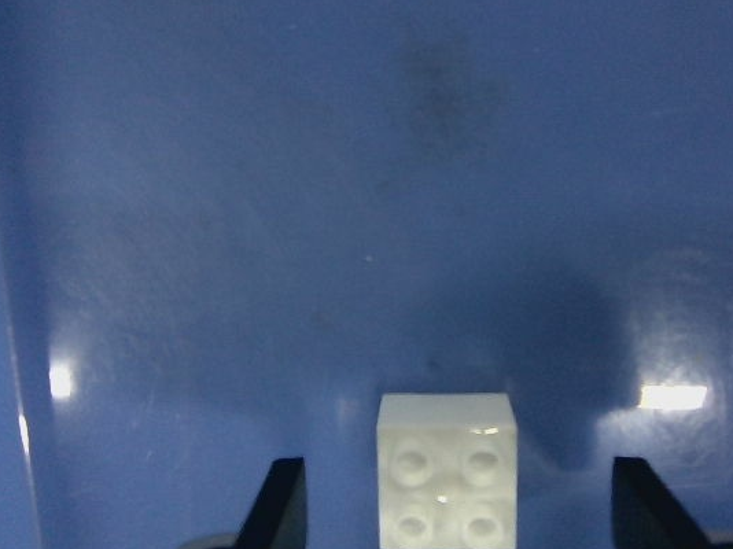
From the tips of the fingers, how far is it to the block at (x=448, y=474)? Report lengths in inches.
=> approx. 0.3 in
